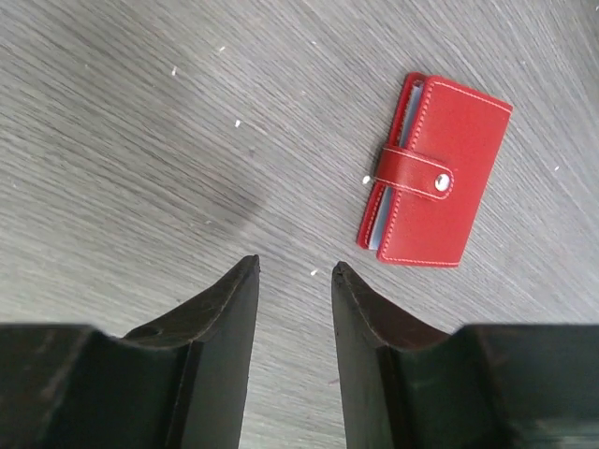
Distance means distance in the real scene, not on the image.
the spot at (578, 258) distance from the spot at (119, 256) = 369 millimetres
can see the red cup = NO
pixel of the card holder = (449, 215)
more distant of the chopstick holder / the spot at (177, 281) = Not found
